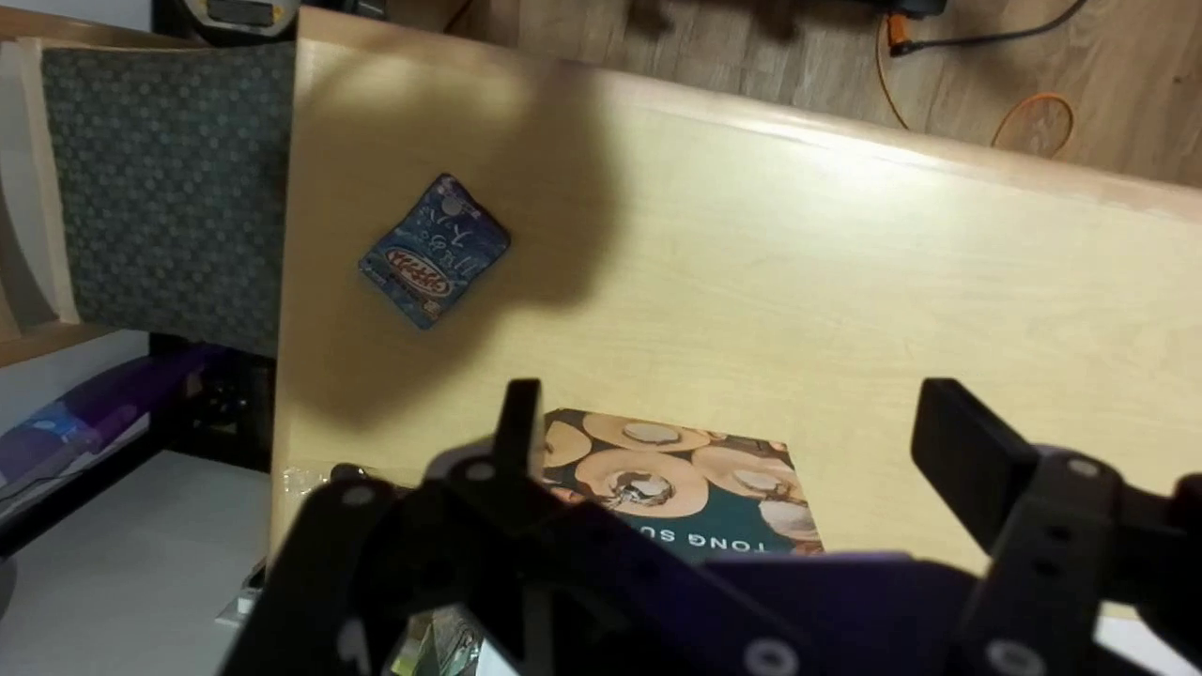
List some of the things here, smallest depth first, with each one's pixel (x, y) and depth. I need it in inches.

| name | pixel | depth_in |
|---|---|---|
| blue snack packet | [431, 258] | 23.2 |
| grey patterned chair | [170, 166] | 36.9 |
| purple plastic package | [95, 412] | 50.6 |

